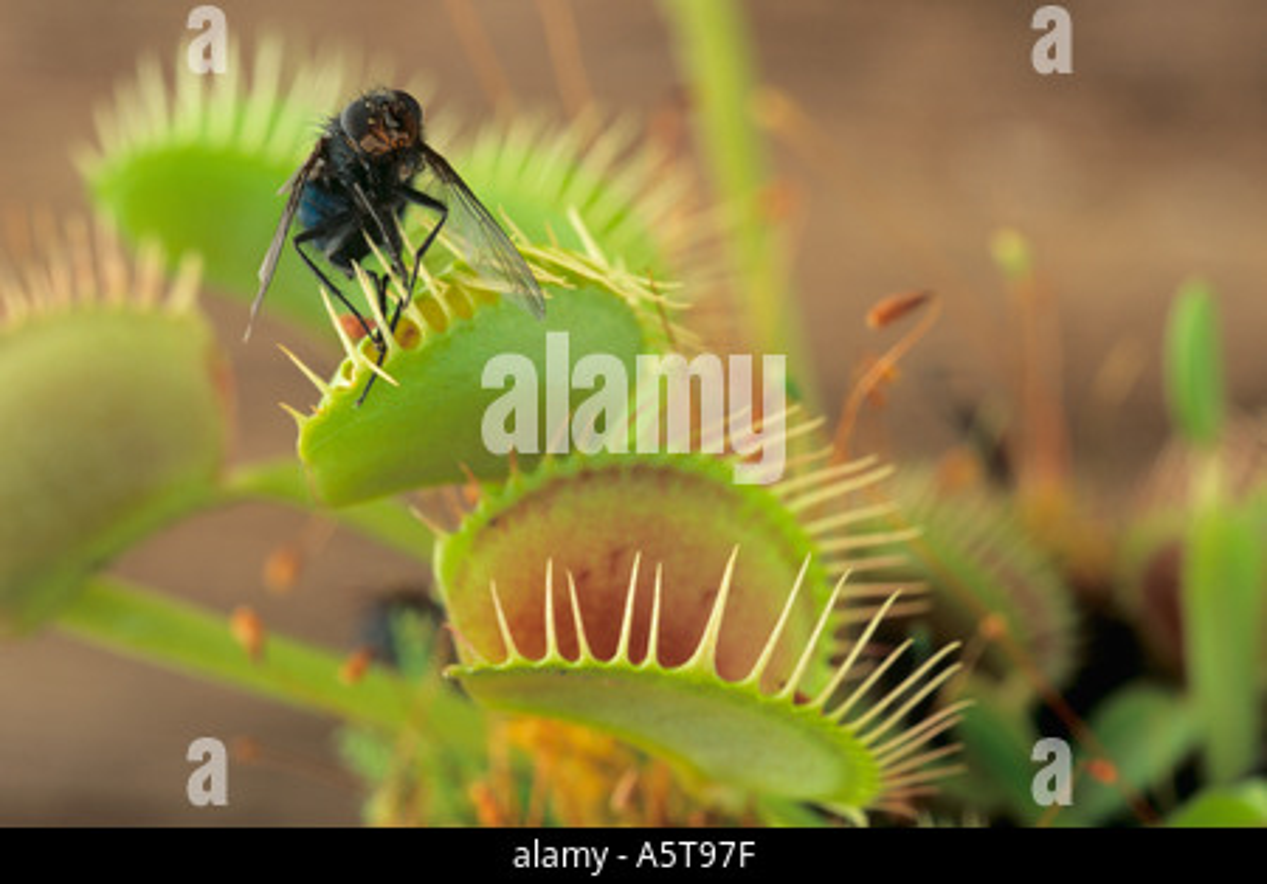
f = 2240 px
Relative to the camera, the green stalk near 229,657 sits at a depth of 9.9 cm.
Of the green leaf near 1195,364 and the black fly near 378,201, the lower depth value goes to the black fly.
